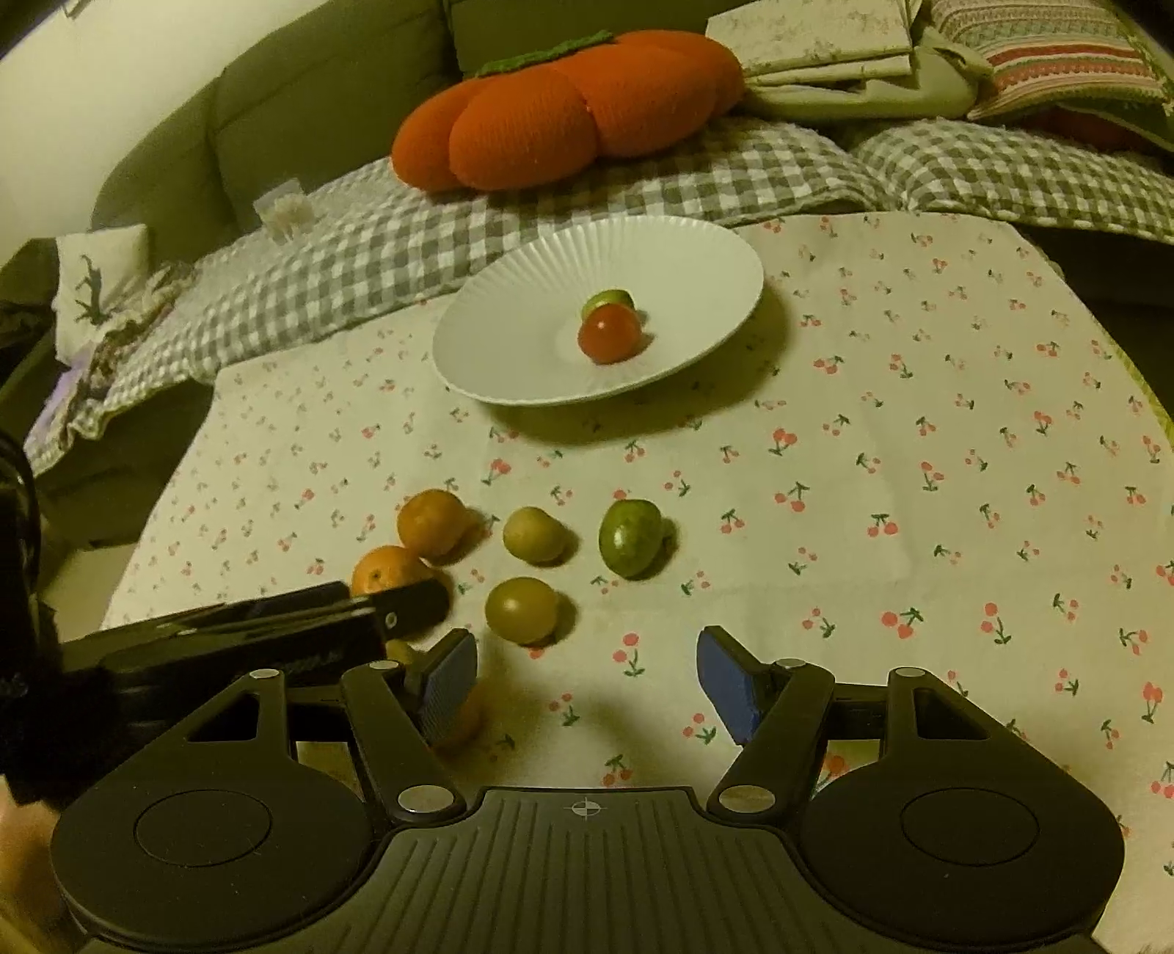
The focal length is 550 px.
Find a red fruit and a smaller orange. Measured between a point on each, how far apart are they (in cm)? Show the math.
Red fruit: at (609, 336), depth ≈ 30.8 cm
Smaller orange: at (434, 521), depth ≈ 25.8 cm
Gap in the image plane ≈ 13.7 cm
Depth gap = 30.8 - 25.8 = 5.0 cm
Total distance = √(gap in the image plane² + depth gap²) = √(13.7² + 5.0²) = 14.6 cm
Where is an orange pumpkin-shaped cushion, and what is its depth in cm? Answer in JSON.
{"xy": [629, 97], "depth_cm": 34.8}
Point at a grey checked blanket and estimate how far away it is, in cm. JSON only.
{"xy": [385, 246], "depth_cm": 45.3}
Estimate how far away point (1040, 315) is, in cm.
25.1
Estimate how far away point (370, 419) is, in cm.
37.5
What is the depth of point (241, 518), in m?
0.352
